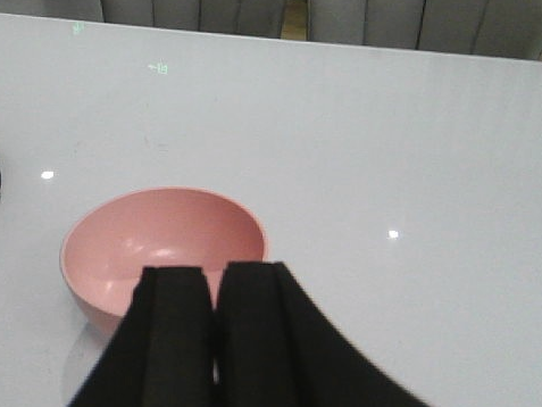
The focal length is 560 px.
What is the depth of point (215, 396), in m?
0.088
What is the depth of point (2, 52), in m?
0.872
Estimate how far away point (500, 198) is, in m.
0.514
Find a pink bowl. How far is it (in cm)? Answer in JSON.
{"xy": [157, 226], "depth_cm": 42.5}
